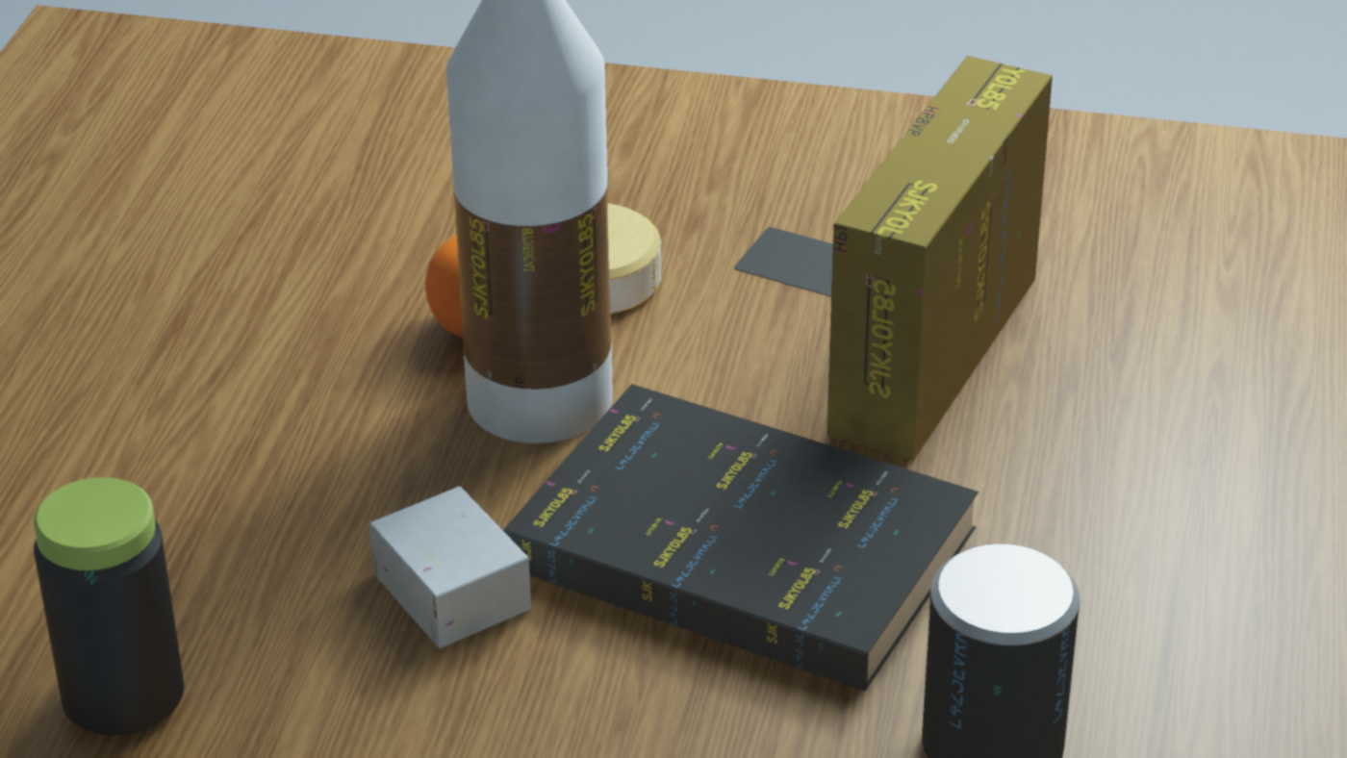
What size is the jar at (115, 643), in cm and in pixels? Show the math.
Real size ≈ 13.8 cm
Endpoints: (86, 479), (132, 733)
Size in the image = √((132 - 86)² + (733 - 479)²) = 258 px
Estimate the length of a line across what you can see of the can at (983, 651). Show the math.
Real size ≈ 7.2 cm
Endpoints: (926, 648), (1072, 657)
Size in the image = √((1072 - 926)² + (657 - 648)²) = 146 px
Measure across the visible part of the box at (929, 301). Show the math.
Real size ≈ 23.1 cm
Endpoints: (917, 454), (949, 78)
Size in the image = √((949 - 917)² + (454 - 78)²) = 377 px
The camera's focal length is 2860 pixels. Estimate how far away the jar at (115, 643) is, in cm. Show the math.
Distance from the camera = focal length · real size / size in the image = 2860 · 13.8 / 258 = 153.0 cm
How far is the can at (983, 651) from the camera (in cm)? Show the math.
Distance from the camera = focal length · real size / size in the image = 2860 · 7.2 / 146 = 141.0 cm
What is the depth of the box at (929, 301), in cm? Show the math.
Distance from the camera = focal length · real size / size in the image = 2860 · 23.1 / 377 = 175.2 cm
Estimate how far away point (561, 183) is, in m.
1.591
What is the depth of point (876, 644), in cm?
152.3
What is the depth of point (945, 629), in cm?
141.2
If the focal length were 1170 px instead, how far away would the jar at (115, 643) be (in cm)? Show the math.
Distance from the camera = focal length · real size / size in the image = 1170 · 13.8 / 258 = 62.6 cm
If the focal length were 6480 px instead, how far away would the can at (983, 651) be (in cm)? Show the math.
Distance from the camera = focal length · real size / size in the image = 6480 · 7.2 / 146 = 319.6 cm
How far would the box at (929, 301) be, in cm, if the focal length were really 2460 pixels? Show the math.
Distance from the camera = focal length · real size / size in the image = 2460 · 23.1 / 377 = 150.7 cm
